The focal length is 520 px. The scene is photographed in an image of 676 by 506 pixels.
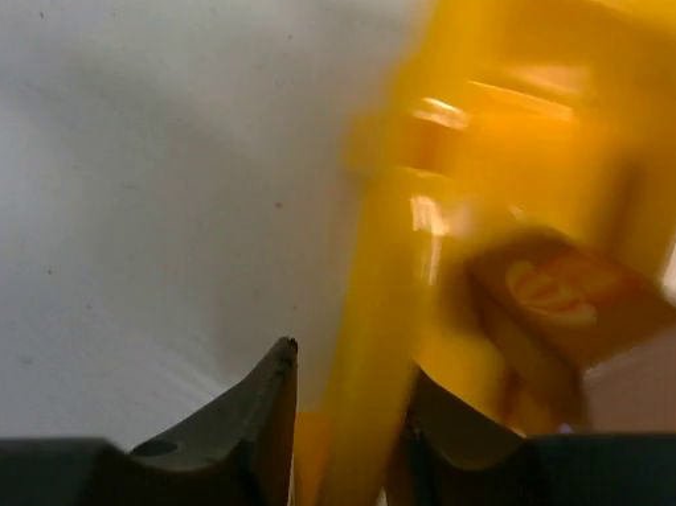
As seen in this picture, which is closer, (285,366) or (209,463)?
(209,463)

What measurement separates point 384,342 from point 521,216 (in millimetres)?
84

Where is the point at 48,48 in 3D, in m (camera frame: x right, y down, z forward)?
(-0.076, -0.054, 0.137)

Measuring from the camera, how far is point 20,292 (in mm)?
148

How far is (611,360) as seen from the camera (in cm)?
10.7

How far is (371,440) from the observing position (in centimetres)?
9.0

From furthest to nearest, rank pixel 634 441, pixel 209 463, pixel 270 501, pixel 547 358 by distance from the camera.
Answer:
1. pixel 547 358
2. pixel 270 501
3. pixel 209 463
4. pixel 634 441

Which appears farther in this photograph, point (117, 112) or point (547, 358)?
point (117, 112)

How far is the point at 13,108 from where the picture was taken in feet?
0.456

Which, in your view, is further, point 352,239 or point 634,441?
point 352,239

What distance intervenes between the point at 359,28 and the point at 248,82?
0.035m

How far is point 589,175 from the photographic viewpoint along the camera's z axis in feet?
0.504

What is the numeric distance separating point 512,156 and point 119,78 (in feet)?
0.364

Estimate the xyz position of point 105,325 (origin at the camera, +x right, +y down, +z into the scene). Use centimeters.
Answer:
(-6.9, 2.2, 15.3)

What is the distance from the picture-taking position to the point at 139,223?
14.9 cm

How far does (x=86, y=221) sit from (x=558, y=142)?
0.449 feet

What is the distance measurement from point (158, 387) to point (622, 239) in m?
0.149

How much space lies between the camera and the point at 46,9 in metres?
0.136

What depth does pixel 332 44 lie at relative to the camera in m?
0.146

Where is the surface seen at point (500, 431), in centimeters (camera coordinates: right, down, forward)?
(2.6, 2.8, 8.1)

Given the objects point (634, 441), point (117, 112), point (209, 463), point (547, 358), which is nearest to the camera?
point (634, 441)

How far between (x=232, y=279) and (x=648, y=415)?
0.112 meters

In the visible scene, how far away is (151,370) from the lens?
157 millimetres
